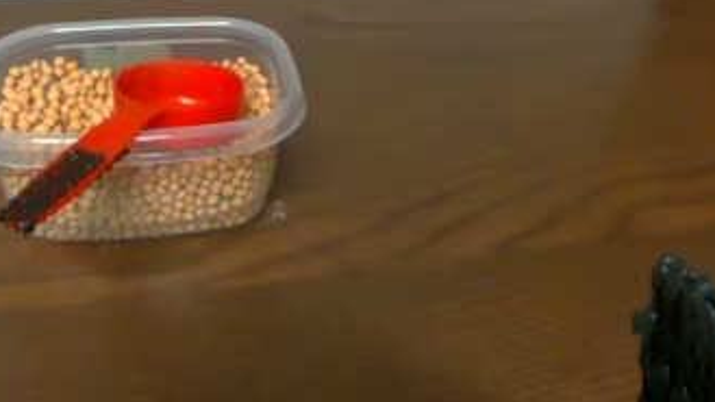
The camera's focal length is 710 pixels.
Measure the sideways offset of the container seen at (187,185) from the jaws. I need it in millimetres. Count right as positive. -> -43
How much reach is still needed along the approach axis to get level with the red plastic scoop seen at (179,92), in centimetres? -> 25.7
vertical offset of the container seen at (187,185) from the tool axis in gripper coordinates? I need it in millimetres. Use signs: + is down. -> 100
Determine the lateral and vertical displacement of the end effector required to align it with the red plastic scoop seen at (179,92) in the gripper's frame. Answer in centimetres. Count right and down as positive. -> (-5.3, 7.7)
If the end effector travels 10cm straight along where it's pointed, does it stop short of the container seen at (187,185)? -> yes
